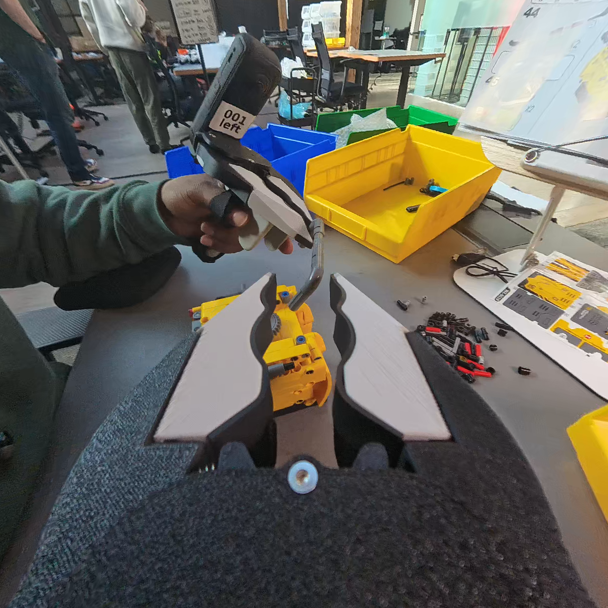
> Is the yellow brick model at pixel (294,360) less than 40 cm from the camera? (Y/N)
Y
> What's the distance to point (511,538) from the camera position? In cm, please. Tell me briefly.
It's roughly 4.7 cm from the lens.
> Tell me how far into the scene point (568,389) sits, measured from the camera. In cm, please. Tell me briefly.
26.3 cm, roughly.
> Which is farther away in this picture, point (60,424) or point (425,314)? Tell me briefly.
The farther one is point (425,314).
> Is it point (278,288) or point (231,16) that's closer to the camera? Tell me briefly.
The closer one is point (278,288).
